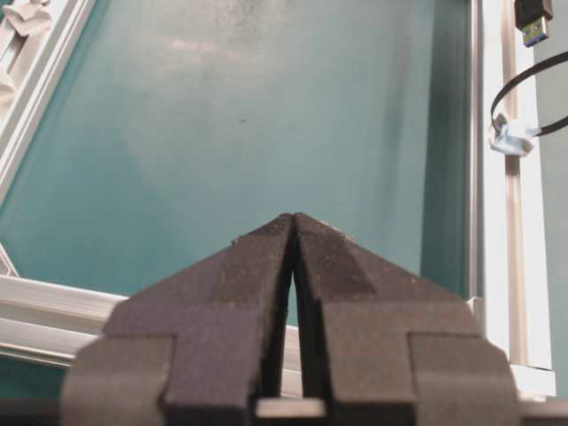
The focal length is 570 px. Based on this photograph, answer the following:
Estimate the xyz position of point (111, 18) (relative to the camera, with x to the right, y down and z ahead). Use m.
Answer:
(-0.103, -0.122, 0.358)

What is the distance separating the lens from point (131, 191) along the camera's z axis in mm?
298

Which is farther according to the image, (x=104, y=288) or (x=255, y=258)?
(x=104, y=288)

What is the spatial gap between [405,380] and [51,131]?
291 millimetres

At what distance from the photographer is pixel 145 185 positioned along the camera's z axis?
0.300 meters

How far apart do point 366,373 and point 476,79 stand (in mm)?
305

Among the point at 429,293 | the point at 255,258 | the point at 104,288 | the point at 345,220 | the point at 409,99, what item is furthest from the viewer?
the point at 409,99

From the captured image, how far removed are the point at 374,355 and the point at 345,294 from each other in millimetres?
14

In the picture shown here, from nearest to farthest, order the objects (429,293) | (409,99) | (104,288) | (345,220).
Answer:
(429,293) → (104,288) → (345,220) → (409,99)

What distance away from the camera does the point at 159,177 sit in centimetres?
30.3

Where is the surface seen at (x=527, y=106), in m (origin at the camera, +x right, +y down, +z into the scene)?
(0.136, -0.055, 0.303)

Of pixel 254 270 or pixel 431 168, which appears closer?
pixel 254 270

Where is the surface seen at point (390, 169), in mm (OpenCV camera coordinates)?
(65, -22, 315)

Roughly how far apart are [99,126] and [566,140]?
0.271 meters

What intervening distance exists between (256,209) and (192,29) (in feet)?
0.442

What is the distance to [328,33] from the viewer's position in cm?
36.2

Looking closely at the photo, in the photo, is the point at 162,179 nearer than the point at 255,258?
No

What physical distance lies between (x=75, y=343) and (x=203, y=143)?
12.8cm

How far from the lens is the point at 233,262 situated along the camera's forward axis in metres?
0.100

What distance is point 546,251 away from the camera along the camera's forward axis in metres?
0.296

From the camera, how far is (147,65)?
1.117 feet

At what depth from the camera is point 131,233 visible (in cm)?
28.6

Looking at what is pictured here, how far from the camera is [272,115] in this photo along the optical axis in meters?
0.328
